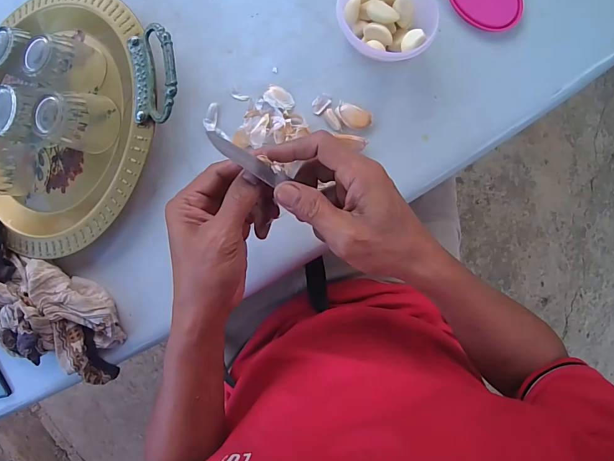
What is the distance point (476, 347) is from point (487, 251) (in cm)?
82.4

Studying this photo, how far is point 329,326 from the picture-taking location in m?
0.41

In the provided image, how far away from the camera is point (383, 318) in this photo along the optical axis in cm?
41.7

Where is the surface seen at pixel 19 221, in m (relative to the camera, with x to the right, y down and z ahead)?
(-0.378, -0.005, 0.398)

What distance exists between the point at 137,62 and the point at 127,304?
10.71 inches

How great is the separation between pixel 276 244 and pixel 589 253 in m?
1.16

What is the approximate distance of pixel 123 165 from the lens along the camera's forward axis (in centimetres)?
35.7

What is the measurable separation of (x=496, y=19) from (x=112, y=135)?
45.0 cm

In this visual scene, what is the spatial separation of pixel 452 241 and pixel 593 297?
951mm

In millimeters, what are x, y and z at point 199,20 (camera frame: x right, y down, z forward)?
(-117, -228, 359)

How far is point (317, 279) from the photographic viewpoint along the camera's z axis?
1.538 ft

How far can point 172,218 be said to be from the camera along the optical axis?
28.1cm

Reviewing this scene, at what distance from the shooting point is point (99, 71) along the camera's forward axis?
363 mm

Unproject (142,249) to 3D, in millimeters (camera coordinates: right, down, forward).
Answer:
(-184, 24, 400)

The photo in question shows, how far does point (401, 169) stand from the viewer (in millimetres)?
380

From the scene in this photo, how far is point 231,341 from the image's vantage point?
0.51 m

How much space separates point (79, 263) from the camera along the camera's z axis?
0.40m
